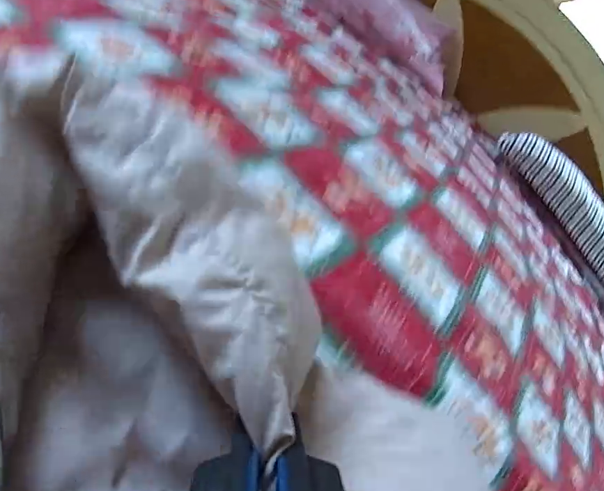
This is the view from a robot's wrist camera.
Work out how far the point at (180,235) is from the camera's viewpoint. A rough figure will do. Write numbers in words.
Five inches.
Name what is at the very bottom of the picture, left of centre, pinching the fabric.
The gripper's dark jaws
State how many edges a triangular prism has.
A triangular prism has nine edges.
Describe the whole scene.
A gripper is holding a fold of shiny beige fabric over a surface covered with a red, white and green patterned cloth. Further back are a pink fabric item, something with black and white stripes, and a brown and cream curved panel. The picture is tilted and somewhat blurred.
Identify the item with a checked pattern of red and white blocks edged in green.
It is a patterned cloth, which looks like a bedspread or quilt.
